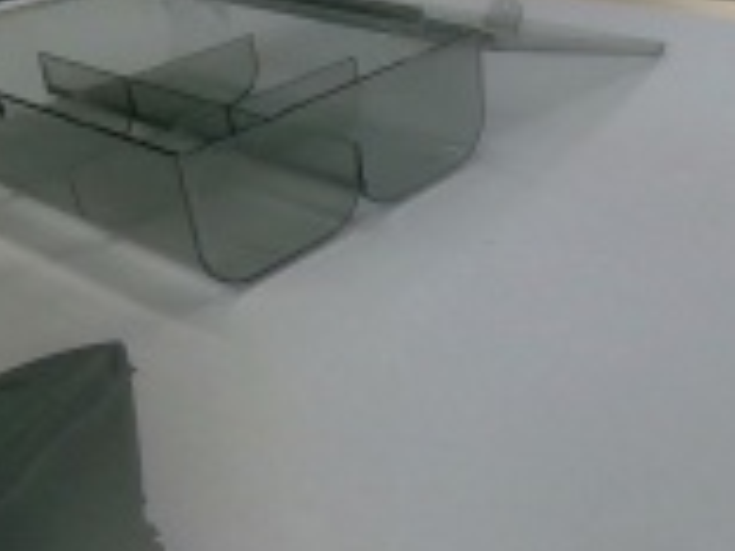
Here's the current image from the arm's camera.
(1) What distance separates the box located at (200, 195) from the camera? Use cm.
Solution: Somewhere near 27.6 centimetres.
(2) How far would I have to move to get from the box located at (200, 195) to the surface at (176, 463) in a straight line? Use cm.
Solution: Roughly 7.6 centimetres in a straight line.
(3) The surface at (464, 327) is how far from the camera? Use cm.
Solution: It's roughly 26.5 centimetres from the lens.
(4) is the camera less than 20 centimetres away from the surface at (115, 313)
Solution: Nope.
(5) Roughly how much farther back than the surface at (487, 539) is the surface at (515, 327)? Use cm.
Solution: About 6.4 centimetres further away.
